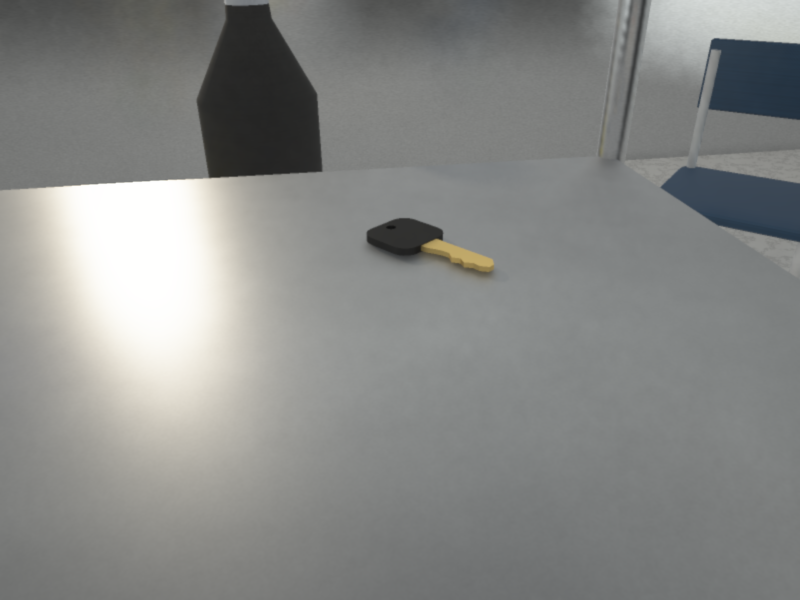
**Depth comparison between the point at column 236, row 295 and the point at column 257, row 23: which is farther?**
I think the point at column 257, row 23.

**Let me know the depth of the key at pixel column 424, row 240. (Unit: centimeters)**
That's 24.4 cm.

**camera to the point at column 303, row 599 distance pls
(Unit: centimeters)**
Estimated at 11.5 cm.

**quick q: the point at column 8, row 261 farther from cam than the point at column 131, row 406? Answer yes or no.**
Yes.

**Give the range difference of the point at column 451, row 137 relative to the point at column 594, row 588. (Unit: centimeters)**
It's 333.1 cm deeper.

**How long would a straight line from the point at column 236, row 295 to the key at pixel column 424, row 240 be (centimeters)?**
~7.4 cm

